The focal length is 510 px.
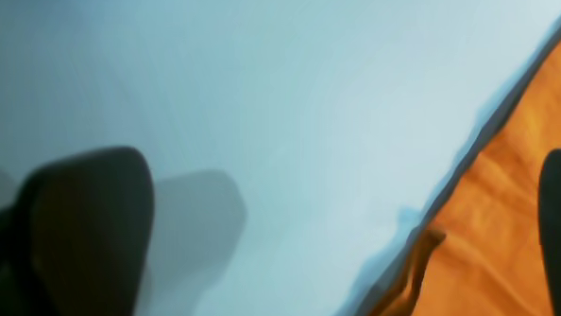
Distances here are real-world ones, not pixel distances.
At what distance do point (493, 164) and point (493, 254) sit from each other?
42 millimetres

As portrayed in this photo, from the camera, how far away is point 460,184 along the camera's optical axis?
22.2 centimetres

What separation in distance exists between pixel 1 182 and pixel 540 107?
0.729ft

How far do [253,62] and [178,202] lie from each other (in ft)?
0.199

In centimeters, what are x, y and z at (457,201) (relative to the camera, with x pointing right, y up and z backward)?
(8.0, -2.0, -22.2)

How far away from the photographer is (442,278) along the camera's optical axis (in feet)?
0.712

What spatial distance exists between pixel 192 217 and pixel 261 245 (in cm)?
2.8

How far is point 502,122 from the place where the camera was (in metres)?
0.232

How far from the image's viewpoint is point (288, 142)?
0.209 metres

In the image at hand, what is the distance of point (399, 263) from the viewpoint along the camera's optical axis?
21.7 centimetres

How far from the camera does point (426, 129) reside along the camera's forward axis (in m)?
0.224

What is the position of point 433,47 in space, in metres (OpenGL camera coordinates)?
(0.068, 0.048, -0.226)

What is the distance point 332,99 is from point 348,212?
4.7cm

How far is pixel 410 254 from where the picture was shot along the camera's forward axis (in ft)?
0.709

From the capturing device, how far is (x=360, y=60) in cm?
21.8

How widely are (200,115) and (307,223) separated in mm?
59

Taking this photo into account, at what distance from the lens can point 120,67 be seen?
19.6cm

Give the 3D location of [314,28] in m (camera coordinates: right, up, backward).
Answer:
(0.015, 0.051, -0.213)
